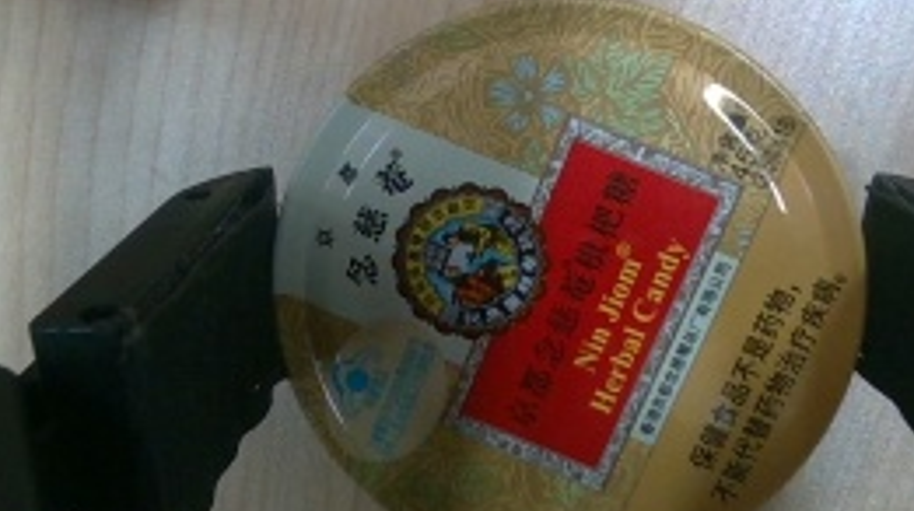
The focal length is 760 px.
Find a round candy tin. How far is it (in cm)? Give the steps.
Location: (572, 246)
Endpoints: (278, 281), (863, 281)
Size in the image = 863 - 278 = 585 px
True size ≈ 6.1 cm
Distance from the camera = focal length * true size / size in the image = 760 * 6.1 / 585 = 7.9 cm
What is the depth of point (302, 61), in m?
0.11
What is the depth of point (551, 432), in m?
0.08
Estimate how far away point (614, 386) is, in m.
0.08
